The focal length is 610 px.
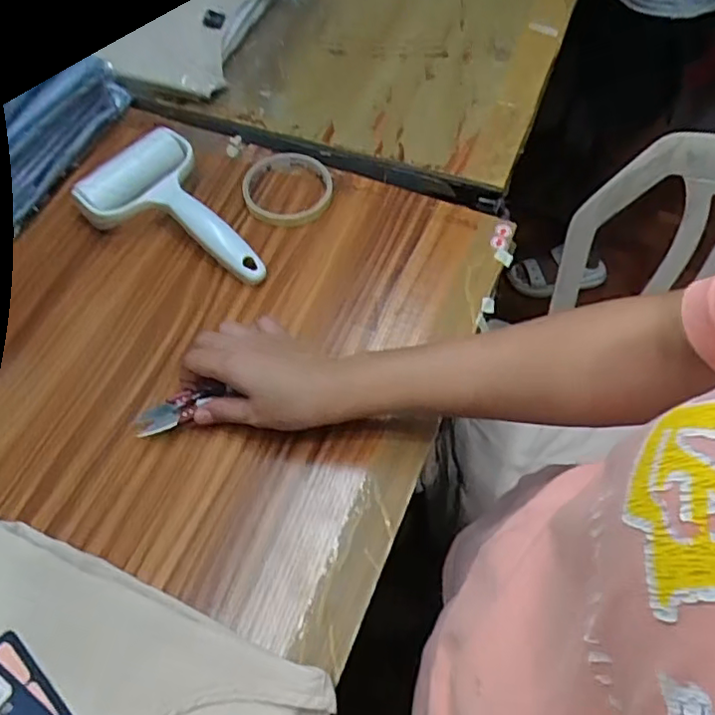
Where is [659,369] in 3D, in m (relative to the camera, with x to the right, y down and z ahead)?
(0.169, 0.007, 0.342)

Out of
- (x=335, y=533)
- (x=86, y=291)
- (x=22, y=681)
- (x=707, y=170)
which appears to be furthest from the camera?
(x=707, y=170)

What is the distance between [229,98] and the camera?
638mm

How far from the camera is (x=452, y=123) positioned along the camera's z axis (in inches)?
28.98

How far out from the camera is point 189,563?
42.4 cm

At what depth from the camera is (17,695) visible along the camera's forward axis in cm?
35.5

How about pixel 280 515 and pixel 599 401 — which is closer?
pixel 599 401

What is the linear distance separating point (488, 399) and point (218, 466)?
8.15 inches

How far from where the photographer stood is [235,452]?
1.521 feet

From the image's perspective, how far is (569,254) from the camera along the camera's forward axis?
86.6 centimetres

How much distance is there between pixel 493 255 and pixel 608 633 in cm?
42.0

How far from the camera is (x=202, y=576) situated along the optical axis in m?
0.42

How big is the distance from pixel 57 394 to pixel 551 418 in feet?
1.45

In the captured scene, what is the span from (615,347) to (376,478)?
0.19m

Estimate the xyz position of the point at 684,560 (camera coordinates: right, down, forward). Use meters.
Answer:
(0.084, 0.052, 0.157)

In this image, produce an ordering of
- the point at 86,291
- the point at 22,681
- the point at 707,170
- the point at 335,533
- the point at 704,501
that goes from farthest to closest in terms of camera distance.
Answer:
the point at 707,170 → the point at 86,291 → the point at 335,533 → the point at 22,681 → the point at 704,501

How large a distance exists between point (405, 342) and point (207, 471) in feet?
0.63

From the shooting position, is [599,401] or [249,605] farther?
[249,605]

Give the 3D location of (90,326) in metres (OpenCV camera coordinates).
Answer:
(-0.250, -0.029, 0.572)

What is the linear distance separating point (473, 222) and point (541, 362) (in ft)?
0.76

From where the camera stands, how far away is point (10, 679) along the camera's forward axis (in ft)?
1.18

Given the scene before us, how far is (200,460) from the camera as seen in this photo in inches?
18.10
